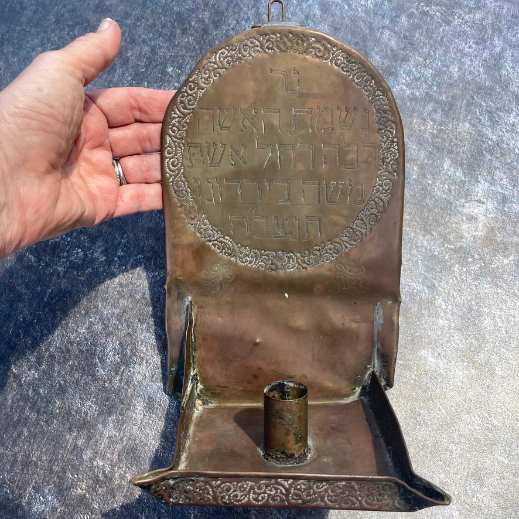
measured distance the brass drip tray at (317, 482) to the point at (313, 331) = 107mm
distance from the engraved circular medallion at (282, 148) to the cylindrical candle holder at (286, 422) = 156mm
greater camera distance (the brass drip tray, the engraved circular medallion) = The engraved circular medallion
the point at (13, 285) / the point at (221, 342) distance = 159mm
